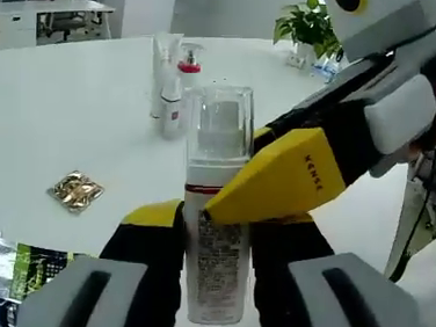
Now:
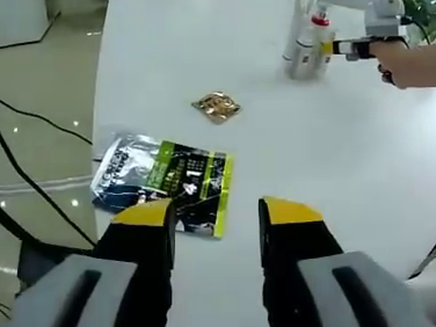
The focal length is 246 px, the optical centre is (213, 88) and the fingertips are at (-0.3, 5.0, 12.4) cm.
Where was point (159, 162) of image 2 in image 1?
[18, 270]
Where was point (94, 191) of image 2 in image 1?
out of view
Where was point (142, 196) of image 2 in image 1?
[9, 308]
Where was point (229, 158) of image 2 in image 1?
[88, 258]
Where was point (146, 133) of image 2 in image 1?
[2, 235]
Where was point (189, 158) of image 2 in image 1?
[47, 263]
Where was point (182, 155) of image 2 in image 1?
[40, 261]
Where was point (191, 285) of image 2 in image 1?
out of view
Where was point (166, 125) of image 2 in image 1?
[21, 222]
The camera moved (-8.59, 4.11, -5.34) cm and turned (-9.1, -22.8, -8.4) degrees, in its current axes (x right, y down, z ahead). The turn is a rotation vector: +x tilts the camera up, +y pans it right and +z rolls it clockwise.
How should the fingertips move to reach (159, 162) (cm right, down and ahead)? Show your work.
In image 1: (18, 270)
Lens distortion: too large to triangulate
Depth ≈ 28.8 cm
Right of the camera ≈ -6.7 cm
Down from the camera ≈ 9.2 cm
From the fingertips = (right, down, depth) − fingertips = (-6.7, 9.2, 28.8) − (-0.3, 5.0, 12.4) = (-6.4, 4.2, 16.4) cm
Between the fingers? no
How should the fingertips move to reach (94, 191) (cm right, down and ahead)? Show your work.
In image 1: out of view, so can't triangulate
Depth ≈ 23.7 cm
Right of the camera ≈ -13.5 cm
Down from the camera ≈ 11.7 cm
From the fingertips = (right, down, depth) − fingertips = (-13.5, 11.7, 23.7) − (-0.3, 5.0, 12.4) = (-13.2, 6.7, 11.3) cm
Between the fingers? no
